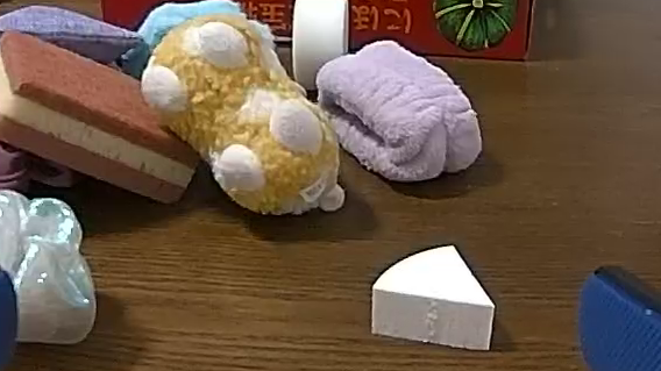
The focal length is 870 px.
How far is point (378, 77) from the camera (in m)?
0.43
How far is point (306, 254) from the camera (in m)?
0.36
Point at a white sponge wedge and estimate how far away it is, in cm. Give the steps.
Location: (434, 300)
Edge pixels: (373, 285), (493, 302)
Span in the image = sqrt((493 - 373)**2 + (302 - 285)**2) = 121 px
Physical span ~ 4.3 cm
Distance from the camera = focal length * physical span / span in the image = 870 * 4.3 / 121 = 30.9 cm
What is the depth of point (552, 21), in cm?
69.2
